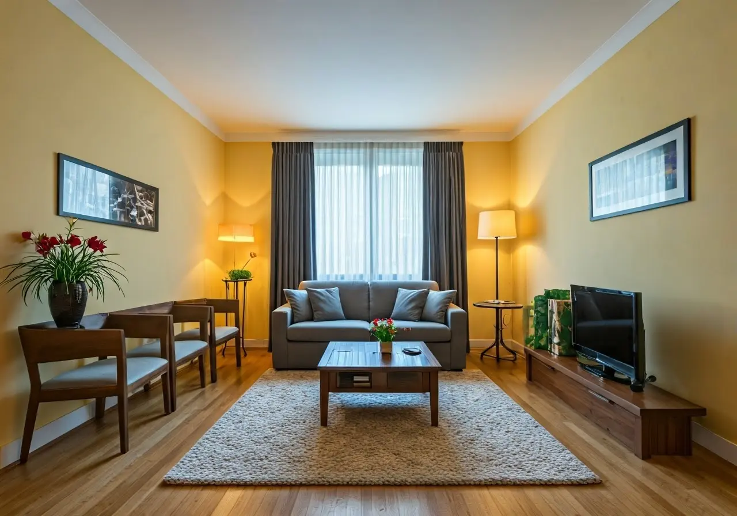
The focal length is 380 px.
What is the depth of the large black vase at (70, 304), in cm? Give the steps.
Opposite edges: (65, 282), (65, 327)
Real size: about 27.1 cm
Size in the image = 327 - 282 = 45 px
Distance = focal length * real size / size in the image = 380 * 27.1 / 45 = 228.8 cm
